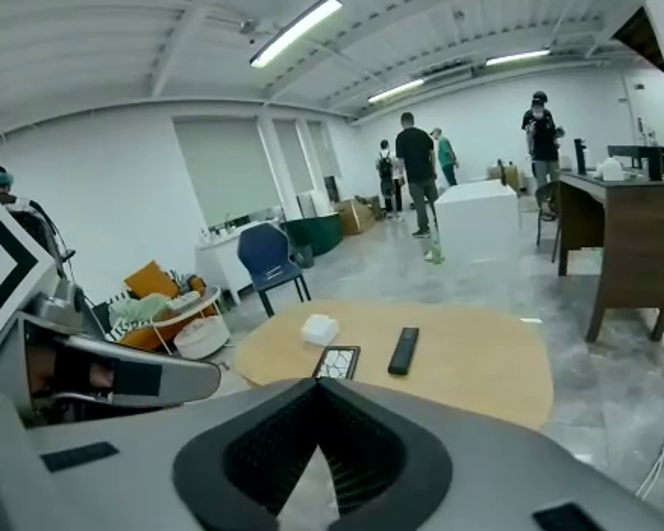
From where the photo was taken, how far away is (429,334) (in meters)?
0.634

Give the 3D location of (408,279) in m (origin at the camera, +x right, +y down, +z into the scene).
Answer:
(0.712, 0.134, 2.064)

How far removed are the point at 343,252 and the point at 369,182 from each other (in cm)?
303.5

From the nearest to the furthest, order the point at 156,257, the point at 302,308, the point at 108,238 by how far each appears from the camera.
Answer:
1. the point at 302,308
2. the point at 108,238
3. the point at 156,257

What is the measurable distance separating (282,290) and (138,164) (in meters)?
2.257

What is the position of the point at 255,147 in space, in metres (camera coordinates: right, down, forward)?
(-1.265, -1.974, 3.425)

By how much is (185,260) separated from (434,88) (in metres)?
5.643

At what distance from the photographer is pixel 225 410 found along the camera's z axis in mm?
69

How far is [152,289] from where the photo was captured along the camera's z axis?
1924mm

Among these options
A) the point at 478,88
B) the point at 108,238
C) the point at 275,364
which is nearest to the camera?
the point at 275,364

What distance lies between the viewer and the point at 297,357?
700mm

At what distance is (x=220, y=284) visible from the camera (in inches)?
97.25

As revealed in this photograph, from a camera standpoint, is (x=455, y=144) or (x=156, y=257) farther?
(x=455, y=144)

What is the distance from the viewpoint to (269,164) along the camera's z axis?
12.076 feet

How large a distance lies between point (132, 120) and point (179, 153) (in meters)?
0.718

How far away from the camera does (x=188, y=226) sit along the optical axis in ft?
8.138

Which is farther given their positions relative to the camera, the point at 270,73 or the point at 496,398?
the point at 270,73

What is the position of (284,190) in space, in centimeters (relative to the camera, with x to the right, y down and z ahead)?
(-84.4, -134.1, 387.4)

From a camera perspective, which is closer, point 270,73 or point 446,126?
point 270,73

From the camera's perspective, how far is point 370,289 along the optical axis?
2.108 m

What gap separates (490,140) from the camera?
12.633 ft

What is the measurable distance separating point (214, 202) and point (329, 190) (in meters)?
2.816

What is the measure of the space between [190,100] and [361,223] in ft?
11.697
